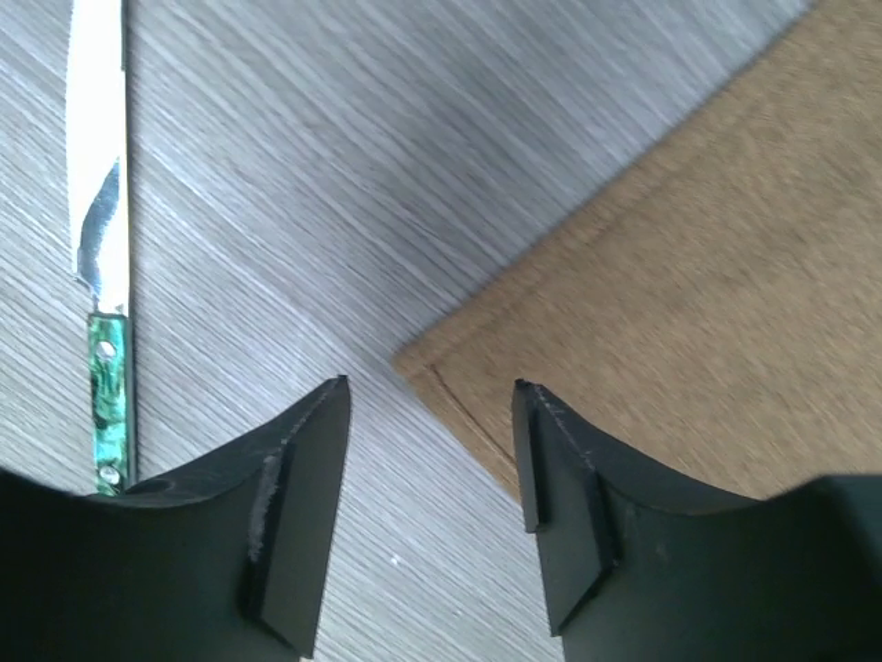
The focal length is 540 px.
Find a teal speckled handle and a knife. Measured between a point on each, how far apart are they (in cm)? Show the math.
Teal speckled handle: pixel (108, 330), depth ≈ 17.5 cm
Knife: pixel (97, 51), depth ≈ 15.7 cm
Gap in the image plane ≈ 8.2 cm
Depth gap = 17.5 - 15.7 = 1.8 cm
Distance = √(gap in the image plane² + depth gap²) = √(8.2² + 1.8²) = 8.4 cm
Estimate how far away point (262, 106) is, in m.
0.16
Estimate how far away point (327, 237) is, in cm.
17.2
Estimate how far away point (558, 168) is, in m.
0.16
